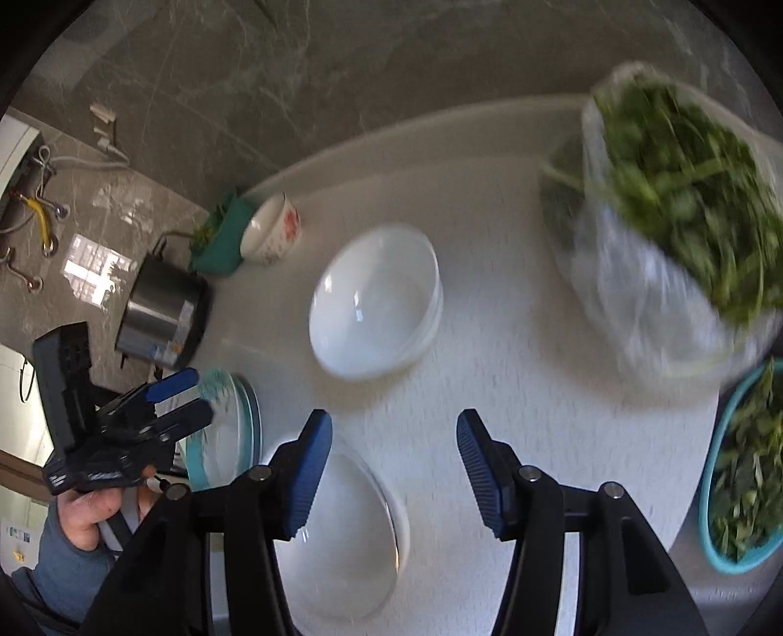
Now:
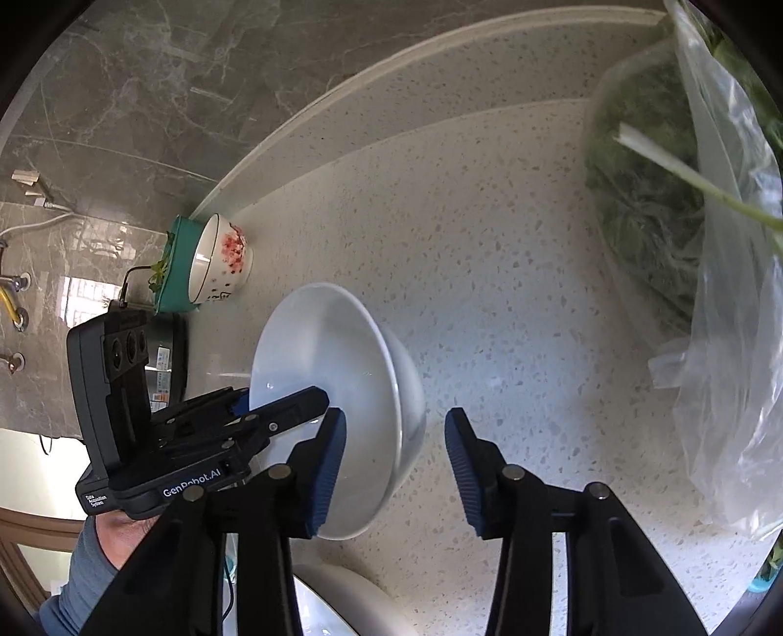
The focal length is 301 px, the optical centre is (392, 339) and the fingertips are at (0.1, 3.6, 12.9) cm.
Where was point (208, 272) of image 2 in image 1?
[269, 233]
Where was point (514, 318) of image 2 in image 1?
[493, 270]
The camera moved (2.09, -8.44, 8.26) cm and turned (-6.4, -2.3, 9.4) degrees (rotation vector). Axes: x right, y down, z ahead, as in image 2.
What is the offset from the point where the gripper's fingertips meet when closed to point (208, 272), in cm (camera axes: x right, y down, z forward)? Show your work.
Match in image 1: (269, 233)
Lens distortion: noticeable, but triangulation still works here
With the camera's turn undone = (269, 233) rotated by (6.4, 2.3, -9.4) degrees = (259, 217)
Parallax in y = 217 - 272 = -55 px
Pixels from centre = 217 - 339 = -122 px
Depth = (focal length * move down - pixels from centre * move ahead) / parallax = (301 * (-8.44) - (-122) * 8.26) / (-55) = (-2540.44 - (-1007.72)) / (-55) = -1532.72 / (-55) = 27.9 cm
Right of the camera ≈ -20.2 cm
Down from the camera ≈ -7.3 cm
Offset = (right, down, depth) - fingertips = (-20.2, -7.3, 27.9) - (0.1, 3.6, 12.9) = (-20.3, -10.9, 15.0) cm
Would closing now pinch that exact spot? no
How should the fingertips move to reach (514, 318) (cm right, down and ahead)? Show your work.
Match in image 1: (493, 270)
Lens distortion: too large to triangulate
Estimated depth ≈ 13.6 cm
Right of the camera ≈ 5.9 cm
Down from the camera ≈ -1.0 cm
Offset = (right, down, depth) - fingertips = (5.9, -1.0, 13.6) - (0.1, 3.6, 12.9) = (5.8, -4.6, 0.7) cm
Would closing now pinch that exact spot? no
